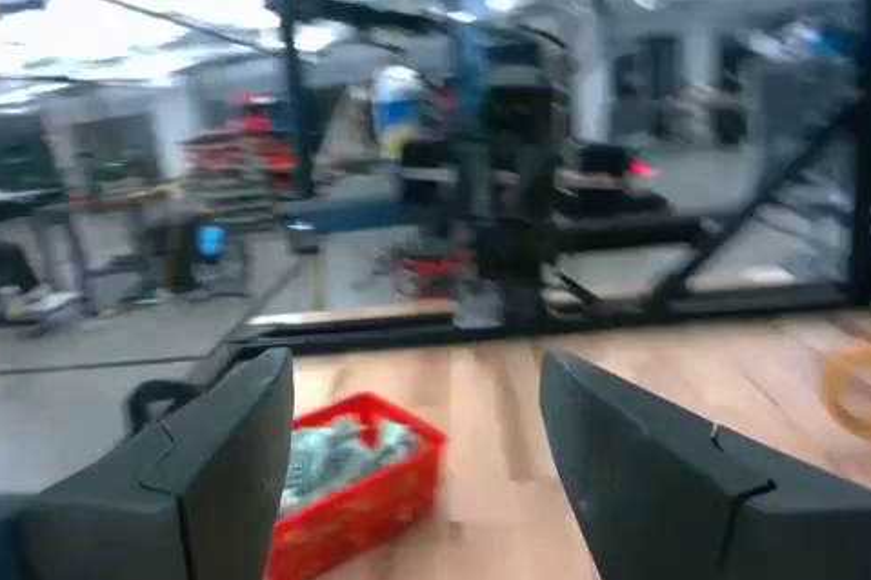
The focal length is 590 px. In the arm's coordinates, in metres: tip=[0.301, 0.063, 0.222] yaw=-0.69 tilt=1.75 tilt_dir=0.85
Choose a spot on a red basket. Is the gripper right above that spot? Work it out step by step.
Red basket: at (373, 510)
Spot straight below the gripper: below the picture
Error right in the picture ≈ -0.033 m
Error up in the picture ≈ 0.241 m
Picture right, in the arm's axes = (cos(yaw), sin(yaw)) = (cos(-0.69), sin(-0.69)) = (0.771, -0.637)
Picture up, in the arm's axes = (-sin(yaw), cos(yaw)) = (0.637, 0.771)
Move = error right × picture right + error up × picture up = -0.033 × (0.771, -0.637) + 0.241 × (0.637, 0.771) = (0.128, 0.207) m
Goal = tip + move = (0.301, 0.063) + (0.128, 0.207) = (0.429, 0.270) m
Length of the move = √(0.128² + 0.207²) = 0.243 m
Lined up (within 0.02 m)? 0.243 ≥ 0.02, so no
